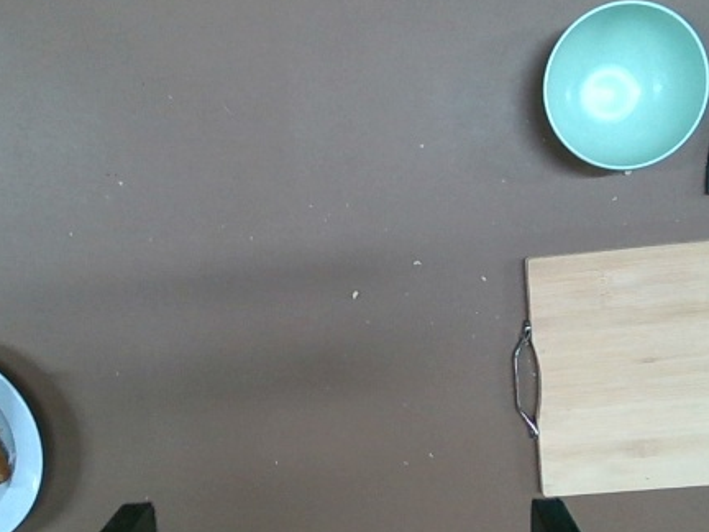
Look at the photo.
> What depth would a depth sensor at the camera report for the spot at (238, 247)? Tell me briefly.
Somewhere near 616 millimetres.
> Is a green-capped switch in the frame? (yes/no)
no
